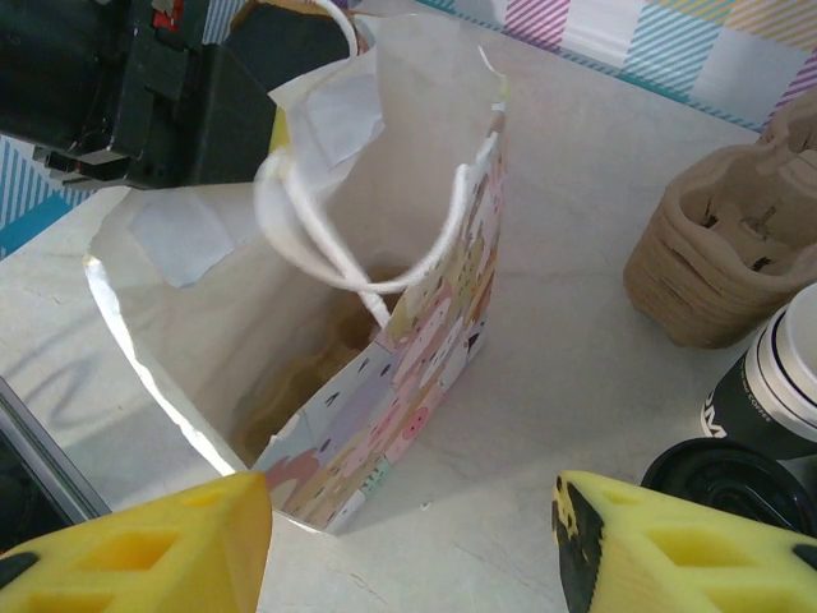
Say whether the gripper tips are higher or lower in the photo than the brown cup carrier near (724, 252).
In the photo, the gripper tips appear lower than the brown cup carrier near (724, 252).
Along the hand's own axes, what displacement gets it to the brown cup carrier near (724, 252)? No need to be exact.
You'd move 0.20 metres right, 0.04 metres down and 0.24 metres forward.
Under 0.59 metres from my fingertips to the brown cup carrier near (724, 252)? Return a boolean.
True
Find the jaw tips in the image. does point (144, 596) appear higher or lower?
In the image, point (144, 596) appears lower than the jaw tips.
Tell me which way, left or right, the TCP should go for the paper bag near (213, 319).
The paper bag near (213, 319)? left.
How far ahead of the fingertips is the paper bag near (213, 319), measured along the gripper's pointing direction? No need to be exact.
The paper bag near (213, 319) is 0.15 metres ahead.
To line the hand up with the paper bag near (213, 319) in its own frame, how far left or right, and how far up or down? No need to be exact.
Aligning the claw with the paper bag near (213, 319) in the gripper's frame takes 0.09 metres left and 0.04 metres down.
